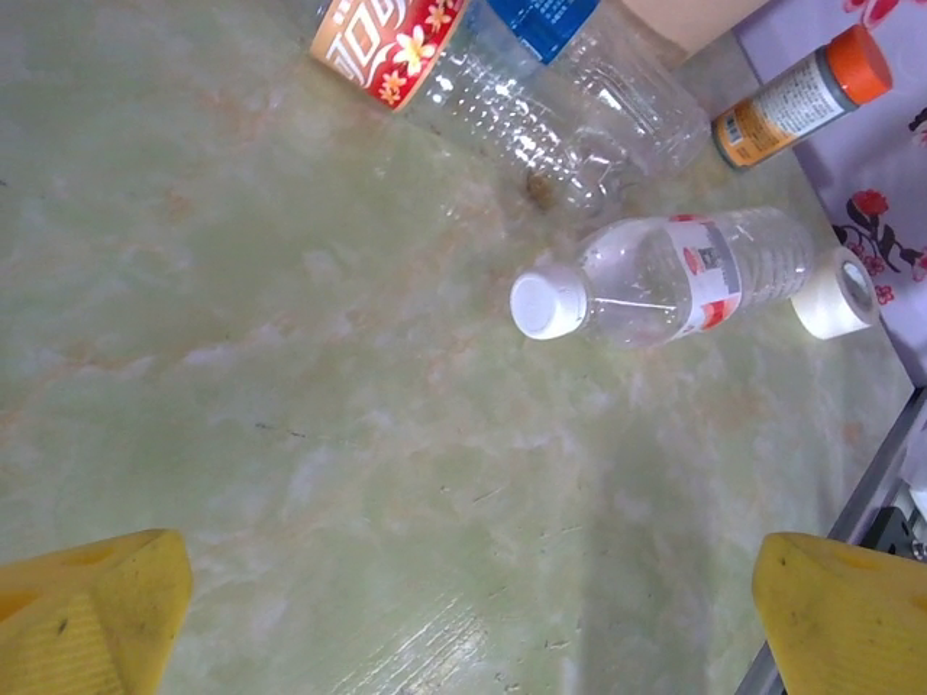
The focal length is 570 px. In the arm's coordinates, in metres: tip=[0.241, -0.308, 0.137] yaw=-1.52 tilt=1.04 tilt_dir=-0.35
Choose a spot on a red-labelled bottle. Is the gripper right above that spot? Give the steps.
Red-labelled bottle: pixel (391, 29)
Going straight down, the gripper lands at: (269, 553)
Offset right in the picture ≈ 0.004 m
Offset up in the picture ≈ 0.195 m
Picture right, in the arm's axes = (cos(yaw), sin(yaw)) = (cos(-1.52), sin(-1.52)) = (0.051, -0.999)
Picture up, in the arm's axes = (-sin(yaw), cos(yaw)) = (0.999, 0.051)
Move = offset right × picture right + offset up × picture up = 0.004 × (0.051, -0.999) + 0.195 × (0.999, 0.051) = (0.195, 0.006) m
New position = tip + move = (0.241, -0.308) + (0.195, 0.006) = (0.436, -0.302) m
Length of the move = √(0.195² + 0.006²) = 0.195 m
Lined up (within 0.02 m)? 0.195 ≥ 0.02, so no
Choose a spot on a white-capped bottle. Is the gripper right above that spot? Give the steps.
White-capped bottle: pixel (667, 275)
Going straight down, the gripper lands at: (269, 553)
Offset right in the picture ≈ 0.147 m
Offset up in the picture ≈ 0.126 m
Picture right, in the arm's axes = (cos(yaw), sin(yaw)) = (cos(-1.52), sin(-1.52)) = (0.051, -0.999)
Picture up, in the arm's axes = (-sin(yaw), cos(yaw)) = (0.999, 0.051)
Move = offset right × picture right + offset up × picture up = 0.147 × (0.051, -0.999) + 0.126 × (0.999, 0.051) = (0.133, -0.140) m
New position = tip + move = (0.241, -0.308) + (0.133, -0.140) = (0.374, -0.448) m
Length of the move = √(0.133² + (-0.140)²) = 0.193 m
Lined up (within 0.02 m)? 0.193 ≥ 0.02, so no
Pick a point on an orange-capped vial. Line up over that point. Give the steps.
Orange-capped vial: pixel (797, 94)
Going straight down, the gripper lands at: (269, 553)
Offset right in the picture ≈ 0.305 m
Offset up in the picture ≈ 0.319 m
Picture right, in the arm's axes = (cos(yaw), sin(yaw)) = (cos(-1.52), sin(-1.52)) = (0.051, -0.999)
Picture up, in the arm's axes = (-sin(yaw), cos(yaw)) = (0.999, 0.051)
Move = offset right × picture right + offset up × picture up = 0.305 × (0.051, -0.999) + 0.319 × (0.999, 0.051) = (0.334, -0.288) m
New position = tip + move = (0.241, -0.308) + (0.334, -0.288) = (0.575, -0.596) m
Length of the move = √(0.334² + (-0.288)²) = 0.441 m
Lined up before moving (within 0.02 m)? 0.441 ≥ 0.02, so no
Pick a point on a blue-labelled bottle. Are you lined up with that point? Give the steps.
Blue-labelled bottle: pixel (558, 73)
Going straight down, the gripper lands at: (269, 553)
Offset right in the picture ≈ 0.097 m
Offset up in the picture ≈ 0.234 m
Picture right, in the arm's axes = (cos(yaw), sin(yaw)) = (cos(-1.52), sin(-1.52)) = (0.051, -0.999)
Picture up, in the arm's axes = (-sin(yaw), cos(yaw)) = (0.999, 0.051)
Move = offset right × picture right + offset up × picture up = 0.097 × (0.051, -0.999) + 0.234 × (0.999, 0.051) = (0.239, -0.085) m
New position = tip + move = (0.241, -0.308) + (0.239, -0.085) = (0.480, -0.393) m
Length of the move = √(0.239² + (-0.085)²) = 0.254 m
Lined up (within 0.02 m)? 0.254 ≥ 0.02, so no
